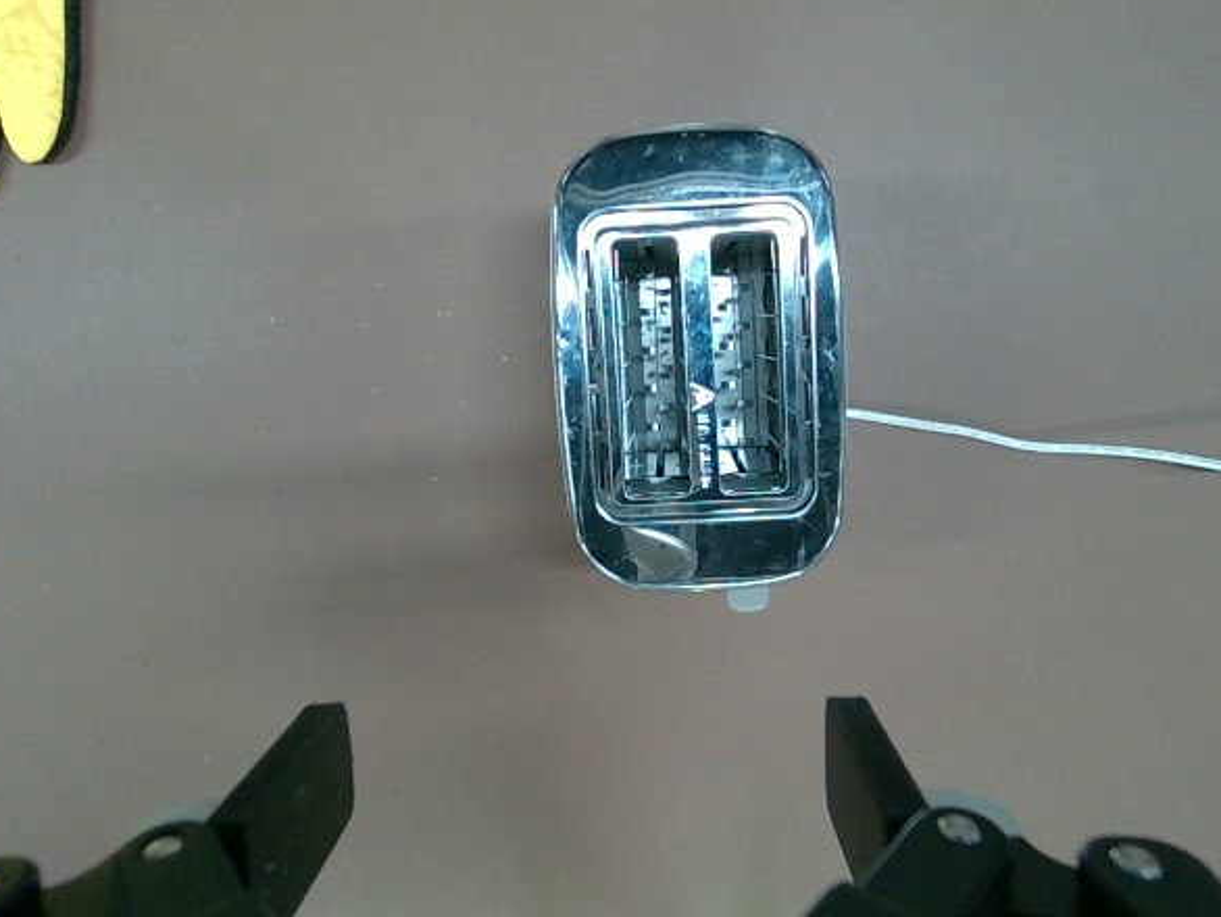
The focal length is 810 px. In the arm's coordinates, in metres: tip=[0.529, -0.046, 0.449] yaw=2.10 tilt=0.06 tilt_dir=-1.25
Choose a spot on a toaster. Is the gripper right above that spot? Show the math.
Toaster: pixel (703, 386)
Spot straight below the gripper: (646, 475)
Gap right in the image ≈ 0.031 m
Gap up in the image ≈ 0.048 m
Image right, in the arm's axes = (cos(yaw), sin(yaw)) = (cos(2.10), sin(2.10)) = (-0.505, 0.863)
Image up, in the arm's axes = (-sin(yaw), cos(yaw)) = (-0.863, -0.505)
Move = gap right * image right + gap up * image up = 0.031 * (-0.505, 0.863) + 0.048 * (-0.863, -0.505) = (-0.057, 0.003) m
Goal = tip + move = (0.529, -0.046) + (-0.057, 0.003) = (0.472, -0.043) m
Length of the move = sqrt((-0.057)^2 + 0.003^2) = 0.057 m
Lined up (within 0.02 m)? 0.057 >= 0.02, so no
